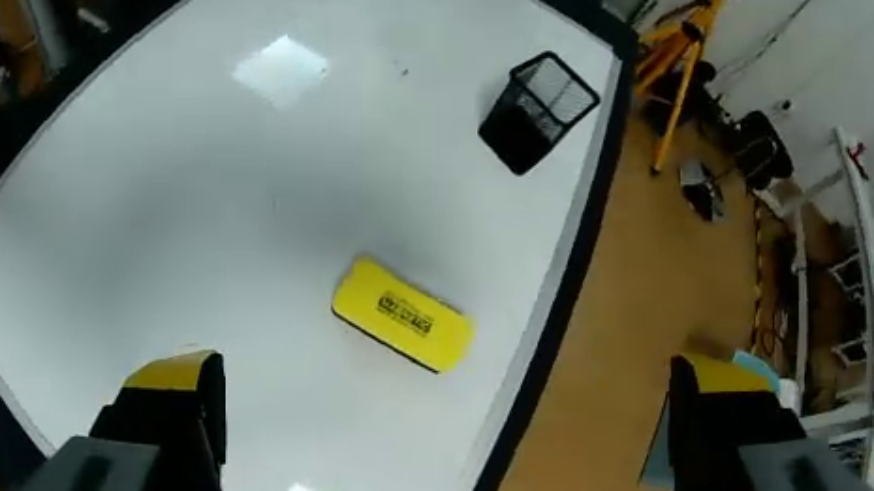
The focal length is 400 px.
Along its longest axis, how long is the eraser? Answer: I'd say 11.4 cm.
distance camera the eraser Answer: 29.7 cm or so.
